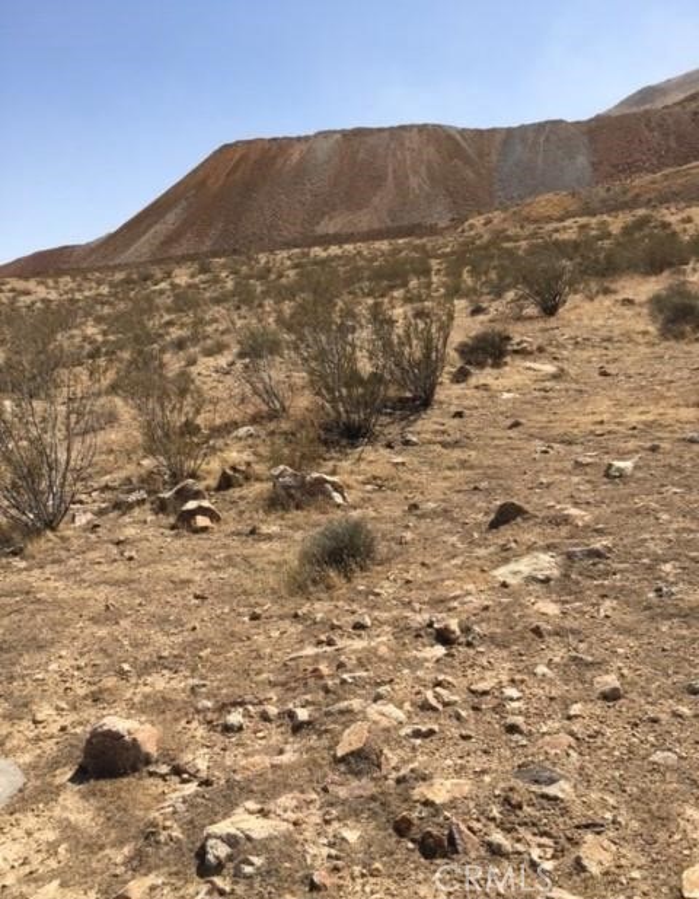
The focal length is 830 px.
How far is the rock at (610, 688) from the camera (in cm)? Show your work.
Opposite edges: (593, 687), (622, 688)
True size ~ 10.9 cm
Size in the image = sqrt((622 - 593)**2 + (688 - 687)**2) = 29 px
Depth = focal length * true size / size in the image = 830 * 10.9 / 29 = 312.0 cm
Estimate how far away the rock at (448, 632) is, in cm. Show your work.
Opposite edges: (434, 632), (461, 632)
True size ~ 12.6 cm
Size in the image = 461 - 434 = 27 px
Depth = focal length * true size / size in the image = 830 * 12.6 / 27 = 387.3 cm
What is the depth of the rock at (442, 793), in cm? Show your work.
Opposite edges: (412, 792), (470, 792)
True size ~ 18.8 cm
Size in the image = 470 - 412 = 58 px
Depth = focal length * true size / size in the image = 830 * 18.8 / 58 = 269.0 cm
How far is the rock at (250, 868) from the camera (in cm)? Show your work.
Opposite edges: (235, 866), (265, 866)
True size ~ 8.7 cm
Size in the image = 265 - 235 = 30 px
Depth = focal length * true size / size in the image = 830 * 8.7 / 30 = 240.7 cm
